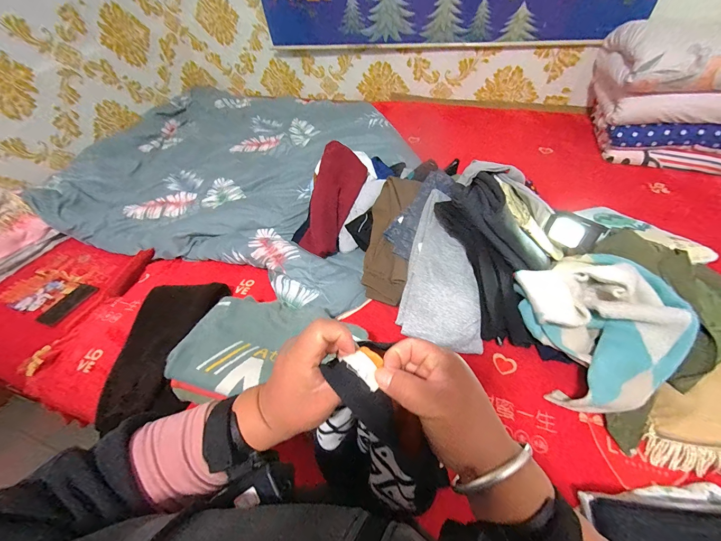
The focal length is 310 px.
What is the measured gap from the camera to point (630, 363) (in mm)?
634

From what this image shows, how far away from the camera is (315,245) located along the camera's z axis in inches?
38.38

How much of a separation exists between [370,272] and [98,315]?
0.863 meters

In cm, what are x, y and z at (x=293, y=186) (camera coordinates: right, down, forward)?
(-27.8, -34.8, 126.8)

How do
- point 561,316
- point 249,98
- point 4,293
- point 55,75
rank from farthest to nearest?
point 249,98 > point 55,75 > point 4,293 > point 561,316

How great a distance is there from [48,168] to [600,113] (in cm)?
250.1

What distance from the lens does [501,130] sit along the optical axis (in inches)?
59.50

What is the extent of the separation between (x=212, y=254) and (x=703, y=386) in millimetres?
1312

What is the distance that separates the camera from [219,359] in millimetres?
686

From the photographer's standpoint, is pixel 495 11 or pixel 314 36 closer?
pixel 495 11

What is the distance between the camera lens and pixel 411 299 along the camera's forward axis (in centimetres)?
79.6

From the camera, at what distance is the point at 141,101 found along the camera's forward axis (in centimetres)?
176.8

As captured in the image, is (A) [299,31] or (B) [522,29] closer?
(B) [522,29]

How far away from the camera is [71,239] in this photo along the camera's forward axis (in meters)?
1.181

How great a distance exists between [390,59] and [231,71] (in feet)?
3.553

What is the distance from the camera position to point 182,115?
1816 millimetres

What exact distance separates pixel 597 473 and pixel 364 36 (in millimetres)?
1994

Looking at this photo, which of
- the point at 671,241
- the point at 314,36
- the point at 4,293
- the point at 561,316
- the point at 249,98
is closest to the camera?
the point at 561,316

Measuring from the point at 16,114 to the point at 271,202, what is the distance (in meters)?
1.146

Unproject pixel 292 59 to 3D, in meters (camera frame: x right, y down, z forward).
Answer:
(-0.416, -1.284, 1.855)

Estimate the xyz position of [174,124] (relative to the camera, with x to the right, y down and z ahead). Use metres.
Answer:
(-1.061, -0.835, 1.743)

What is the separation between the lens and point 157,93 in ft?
6.004

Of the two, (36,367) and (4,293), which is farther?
(4,293)
